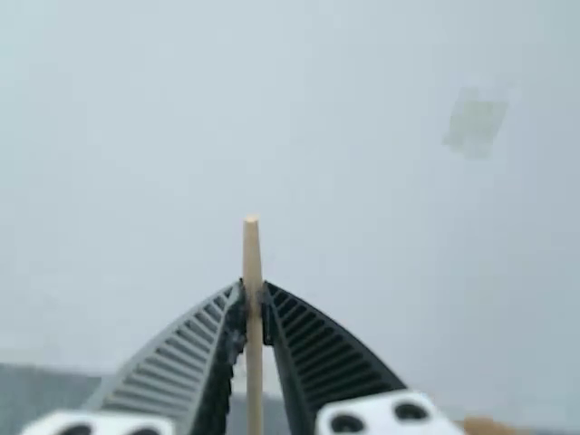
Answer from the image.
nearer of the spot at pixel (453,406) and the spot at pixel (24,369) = spot at pixel (24,369)
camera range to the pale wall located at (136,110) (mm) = 397
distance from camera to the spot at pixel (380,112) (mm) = 408
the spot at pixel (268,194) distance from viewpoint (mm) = 433
